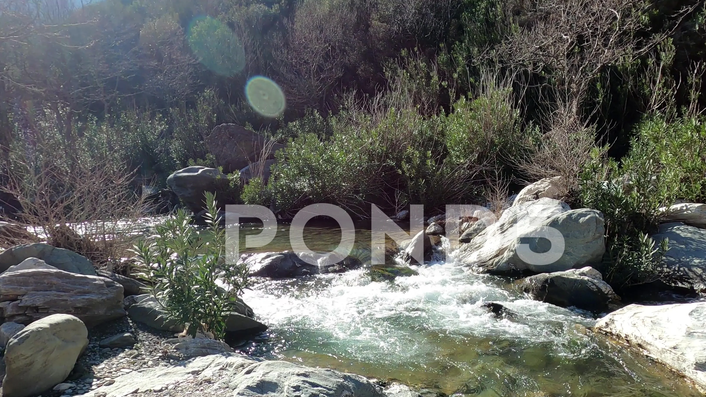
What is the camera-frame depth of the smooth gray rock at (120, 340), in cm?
331.1
